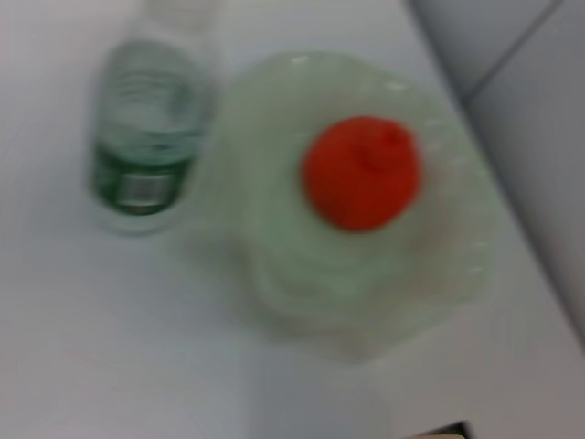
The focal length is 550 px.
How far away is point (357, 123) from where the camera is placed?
15.29 inches

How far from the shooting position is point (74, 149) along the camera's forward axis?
366mm

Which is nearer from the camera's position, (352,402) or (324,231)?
(352,402)

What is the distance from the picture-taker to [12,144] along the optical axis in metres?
0.352

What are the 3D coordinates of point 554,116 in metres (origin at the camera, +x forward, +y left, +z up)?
(0.458, -0.210, 0.086)

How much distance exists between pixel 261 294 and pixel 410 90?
0.255 m

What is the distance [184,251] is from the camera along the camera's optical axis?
35.8cm

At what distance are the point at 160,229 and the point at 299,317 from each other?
0.107m

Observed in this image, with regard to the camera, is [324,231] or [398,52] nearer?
[324,231]

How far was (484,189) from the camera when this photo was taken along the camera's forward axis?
0.488 metres

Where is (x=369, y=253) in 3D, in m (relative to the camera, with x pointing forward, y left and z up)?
(0.408, -0.053, -0.024)

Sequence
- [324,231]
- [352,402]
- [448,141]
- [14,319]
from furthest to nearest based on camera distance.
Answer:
[448,141] → [324,231] → [352,402] → [14,319]

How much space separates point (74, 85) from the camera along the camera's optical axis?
1.303 ft

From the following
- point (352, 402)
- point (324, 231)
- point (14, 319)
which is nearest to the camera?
point (14, 319)

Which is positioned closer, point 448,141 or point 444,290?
point 444,290

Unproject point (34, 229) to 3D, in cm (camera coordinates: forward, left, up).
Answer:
(33.0, 15.6, -0.5)

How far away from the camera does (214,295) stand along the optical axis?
1.148 feet

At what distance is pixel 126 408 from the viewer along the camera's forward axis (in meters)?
0.300

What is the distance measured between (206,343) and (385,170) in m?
0.164

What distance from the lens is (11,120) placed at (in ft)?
1.190

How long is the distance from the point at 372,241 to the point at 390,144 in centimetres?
7.7

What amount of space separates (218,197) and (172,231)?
1.70 inches

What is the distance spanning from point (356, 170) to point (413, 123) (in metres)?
0.143
